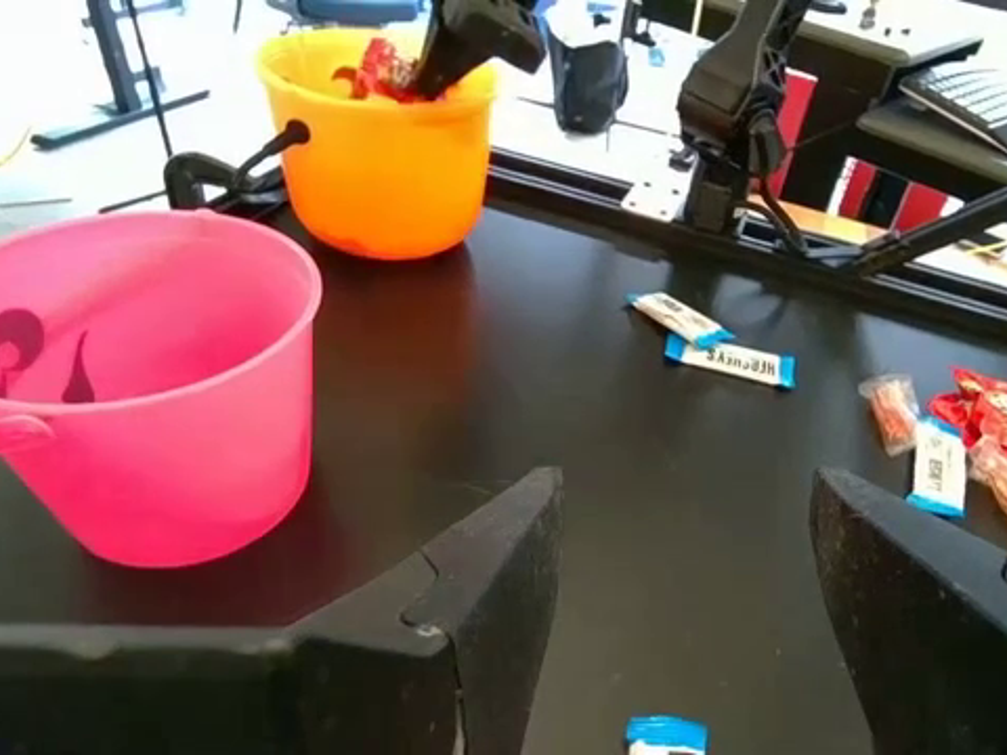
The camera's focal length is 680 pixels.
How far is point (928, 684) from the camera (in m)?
0.07
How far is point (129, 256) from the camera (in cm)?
33.2
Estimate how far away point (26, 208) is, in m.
1.99
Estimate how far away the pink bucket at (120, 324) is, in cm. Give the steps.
Physical size ≈ 16.5 cm
Edges: (123, 214), (123, 563)
Size in the image = 563 - 214 = 349 px
Distance = focal length * physical size / size in the image = 680 * 16.5 / 349 = 32.1 cm
